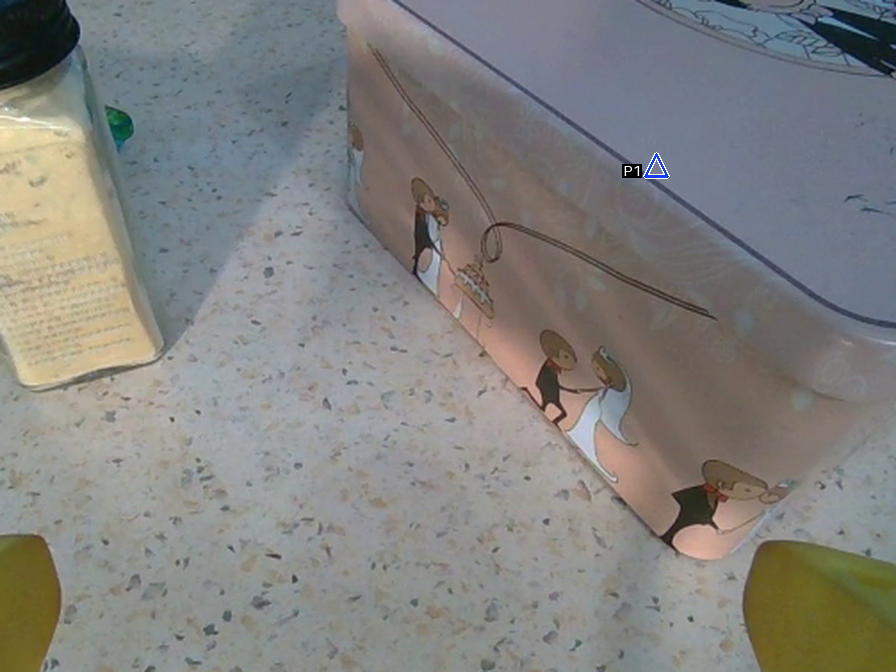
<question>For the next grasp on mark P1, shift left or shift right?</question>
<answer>Right</answer>
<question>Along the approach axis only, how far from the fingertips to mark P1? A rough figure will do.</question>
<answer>68 mm</answer>
